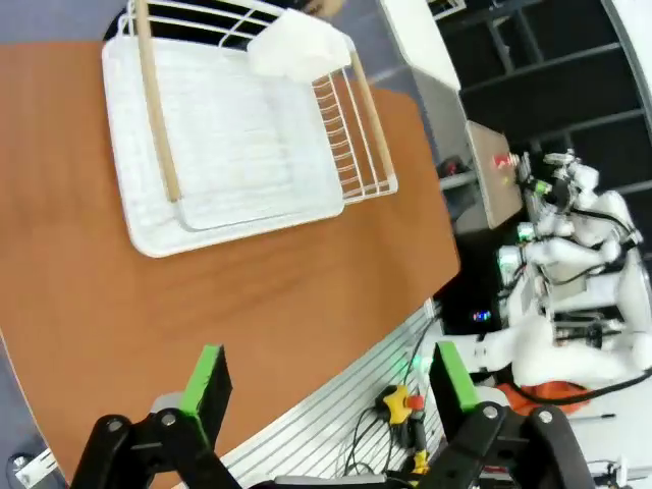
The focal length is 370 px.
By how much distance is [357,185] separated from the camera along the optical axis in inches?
30.83

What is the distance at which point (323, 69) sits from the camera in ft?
1.932

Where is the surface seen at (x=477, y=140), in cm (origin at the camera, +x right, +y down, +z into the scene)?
(89.6, -65.1, 199.5)

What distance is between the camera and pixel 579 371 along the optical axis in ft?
2.580

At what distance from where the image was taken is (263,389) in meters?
0.506

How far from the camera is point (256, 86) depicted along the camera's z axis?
596 mm

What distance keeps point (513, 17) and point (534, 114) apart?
140.6 cm

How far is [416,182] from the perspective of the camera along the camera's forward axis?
1.023 meters

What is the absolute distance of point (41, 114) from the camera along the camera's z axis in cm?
31.6

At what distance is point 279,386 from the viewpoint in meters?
0.532

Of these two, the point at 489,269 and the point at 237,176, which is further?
the point at 489,269

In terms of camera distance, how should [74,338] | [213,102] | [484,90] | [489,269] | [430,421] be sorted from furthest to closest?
1. [484,90]
2. [489,269]
3. [430,421]
4. [213,102]
5. [74,338]

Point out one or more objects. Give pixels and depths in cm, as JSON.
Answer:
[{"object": "table", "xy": [256, 295], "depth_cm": 53.1}]

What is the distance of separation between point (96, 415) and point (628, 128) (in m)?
5.499

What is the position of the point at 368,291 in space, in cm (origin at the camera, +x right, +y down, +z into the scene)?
(8.7, 8.5, 74.9)

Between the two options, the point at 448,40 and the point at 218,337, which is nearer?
the point at 218,337

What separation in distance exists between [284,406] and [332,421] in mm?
247

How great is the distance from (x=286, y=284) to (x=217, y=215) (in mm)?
159
